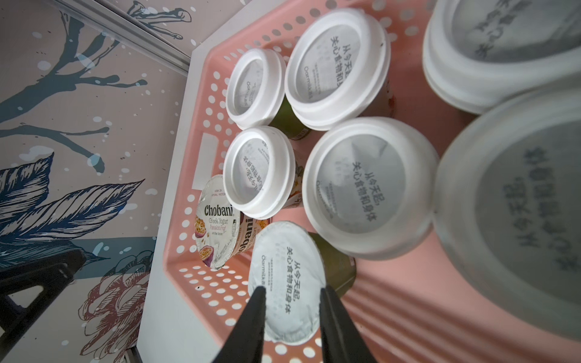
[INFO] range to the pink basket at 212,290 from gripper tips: 13 centimeters.
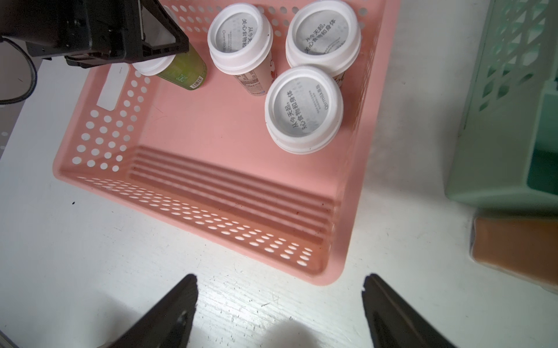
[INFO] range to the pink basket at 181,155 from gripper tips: 25 centimeters.
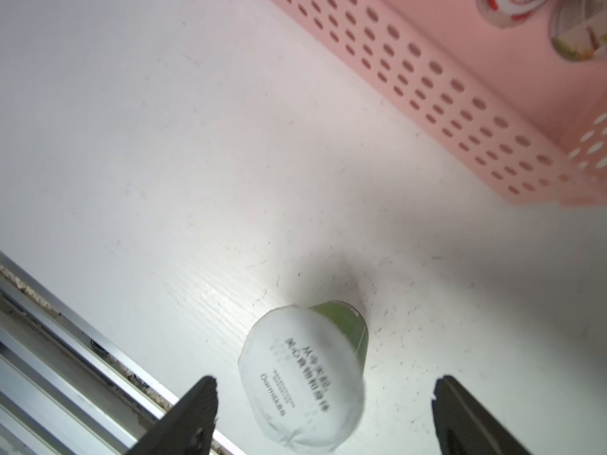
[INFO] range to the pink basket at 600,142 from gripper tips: 22 centimeters.
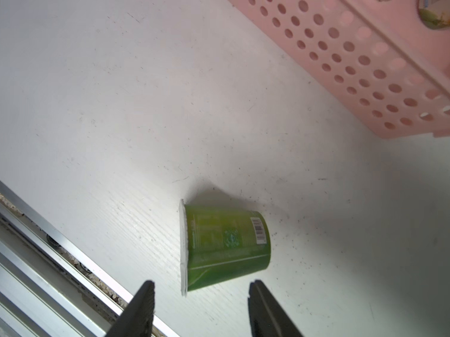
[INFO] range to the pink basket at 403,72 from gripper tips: 19 centimeters.
